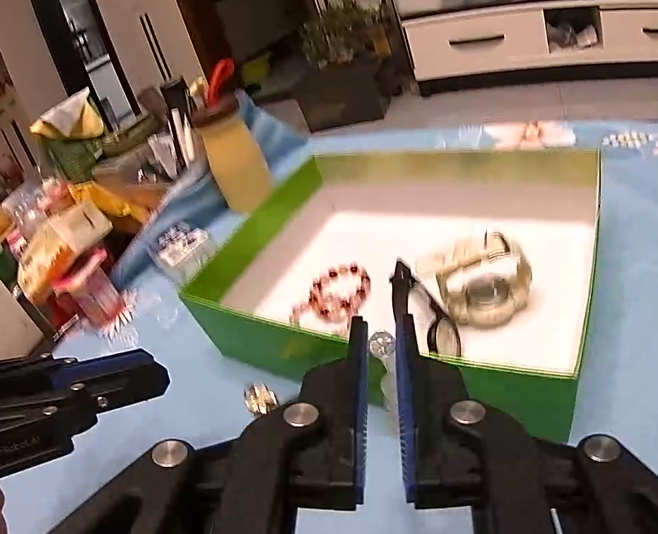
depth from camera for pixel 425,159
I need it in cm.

36.5 cm

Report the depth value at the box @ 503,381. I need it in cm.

18.6 cm

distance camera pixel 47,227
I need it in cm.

43.3 cm

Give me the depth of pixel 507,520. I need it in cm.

5.3 cm

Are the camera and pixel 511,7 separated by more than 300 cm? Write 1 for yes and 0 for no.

0

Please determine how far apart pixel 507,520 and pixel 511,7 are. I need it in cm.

182.8 cm

